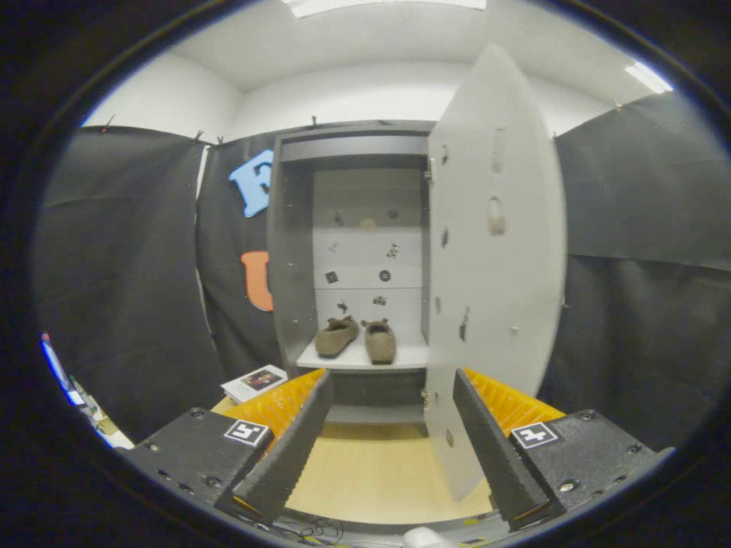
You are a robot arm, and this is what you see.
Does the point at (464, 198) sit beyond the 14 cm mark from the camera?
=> yep
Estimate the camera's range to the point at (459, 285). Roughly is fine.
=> About 37 cm from the camera.
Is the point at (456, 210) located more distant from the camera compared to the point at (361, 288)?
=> nope
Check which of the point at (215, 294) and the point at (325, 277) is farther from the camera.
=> That would be the point at (215, 294).
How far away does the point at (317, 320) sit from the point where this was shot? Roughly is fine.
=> 81 cm.
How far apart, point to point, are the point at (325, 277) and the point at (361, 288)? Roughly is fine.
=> Close to 12 cm.
